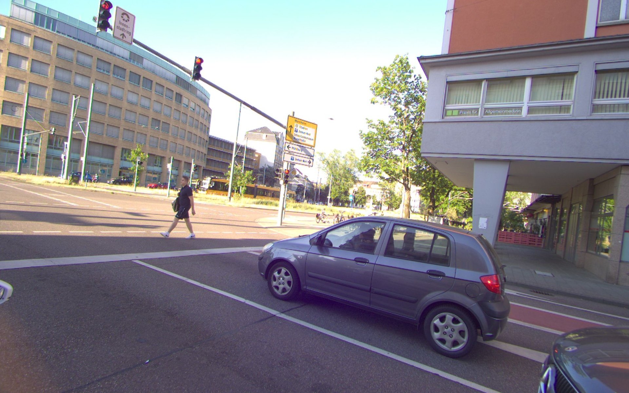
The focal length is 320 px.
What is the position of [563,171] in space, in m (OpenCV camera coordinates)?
(10.38, -1.37, 13.53)

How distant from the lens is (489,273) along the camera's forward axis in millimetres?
3698

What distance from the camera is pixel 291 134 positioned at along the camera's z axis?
17821mm

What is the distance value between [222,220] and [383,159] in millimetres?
15106

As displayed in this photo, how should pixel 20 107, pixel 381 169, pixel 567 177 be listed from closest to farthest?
pixel 567 177 < pixel 381 169 < pixel 20 107

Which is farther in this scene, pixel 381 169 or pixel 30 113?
pixel 30 113

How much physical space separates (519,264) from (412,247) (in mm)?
11418

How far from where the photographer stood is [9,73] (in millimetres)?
48571

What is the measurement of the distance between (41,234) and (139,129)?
65368 mm

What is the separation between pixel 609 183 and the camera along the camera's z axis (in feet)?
40.8

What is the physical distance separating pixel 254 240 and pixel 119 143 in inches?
2422

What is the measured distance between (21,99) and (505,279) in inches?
2680

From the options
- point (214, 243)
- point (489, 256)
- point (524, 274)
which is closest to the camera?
point (489, 256)

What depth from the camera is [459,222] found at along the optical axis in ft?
136

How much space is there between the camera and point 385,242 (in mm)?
4303

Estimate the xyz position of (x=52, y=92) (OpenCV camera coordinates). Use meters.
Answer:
(-42.66, -17.59, 52.28)

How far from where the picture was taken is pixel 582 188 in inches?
624

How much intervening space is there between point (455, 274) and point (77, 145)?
68.3 m

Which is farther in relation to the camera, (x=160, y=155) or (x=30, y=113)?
(x=160, y=155)

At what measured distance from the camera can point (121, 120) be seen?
60.7m

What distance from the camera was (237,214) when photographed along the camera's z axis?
73.1 ft

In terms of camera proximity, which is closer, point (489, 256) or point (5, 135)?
point (489, 256)

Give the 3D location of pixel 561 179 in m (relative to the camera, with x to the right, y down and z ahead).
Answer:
(11.94, -1.20, 15.73)
